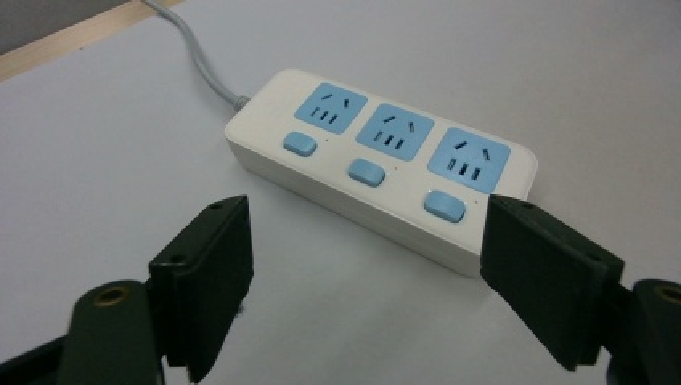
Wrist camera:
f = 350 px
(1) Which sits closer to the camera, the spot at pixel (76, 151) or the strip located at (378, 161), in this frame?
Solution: the strip located at (378, 161)
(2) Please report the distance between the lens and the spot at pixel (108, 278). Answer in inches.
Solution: 7.5 in
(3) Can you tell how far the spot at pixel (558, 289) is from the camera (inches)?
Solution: 2.9 in
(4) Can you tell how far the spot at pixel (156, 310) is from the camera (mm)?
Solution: 68 mm
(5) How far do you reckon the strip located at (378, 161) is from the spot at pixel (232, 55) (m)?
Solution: 0.185 m
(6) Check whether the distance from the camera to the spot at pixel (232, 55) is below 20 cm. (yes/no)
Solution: no
